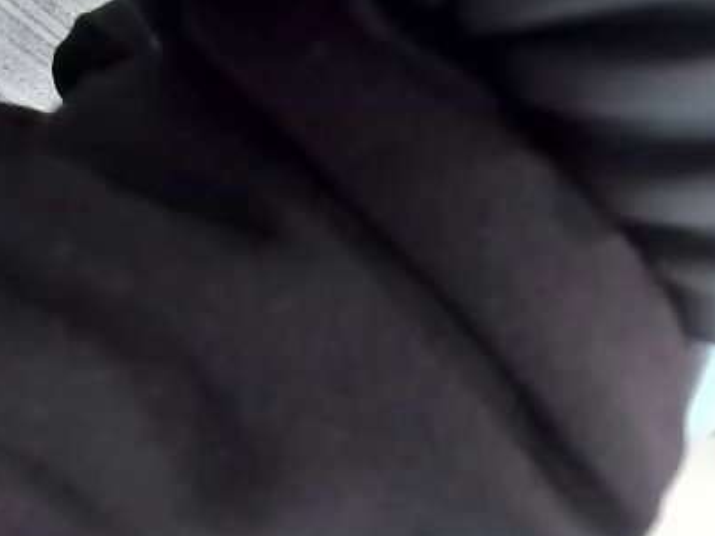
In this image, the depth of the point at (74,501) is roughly 0.066 meters.
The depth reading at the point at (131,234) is 0.068 meters.
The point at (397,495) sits 0.065 meters from the camera.
